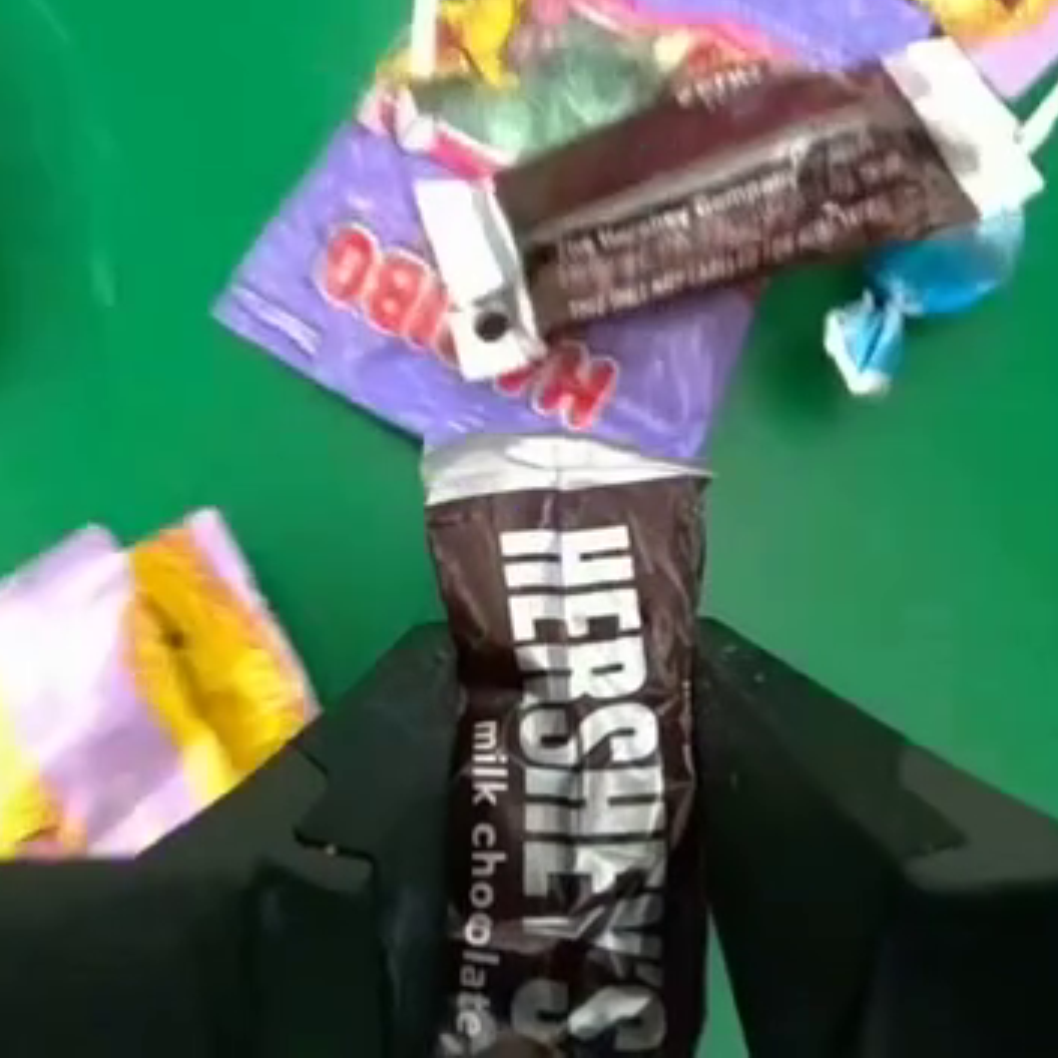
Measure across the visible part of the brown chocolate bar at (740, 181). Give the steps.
Physical size ~ 7.6 cm
Endpoints: (442, 278), (994, 99)
Apparent size = sqrt((994 - 442)**2 + (278 - 99)**2) = 580 px
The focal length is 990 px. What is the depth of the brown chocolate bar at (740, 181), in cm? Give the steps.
Distance from the camera = focal length * physical size / apparent size = 990 * 7.6 / 580 = 13.0 cm
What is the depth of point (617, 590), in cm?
9.7
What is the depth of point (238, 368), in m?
0.149
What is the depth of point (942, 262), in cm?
13.8
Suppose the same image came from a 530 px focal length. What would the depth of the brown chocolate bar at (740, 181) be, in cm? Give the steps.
Distance from the camera = focal length * physical size / apparent size = 530 * 7.6 / 580 = 6.9 cm
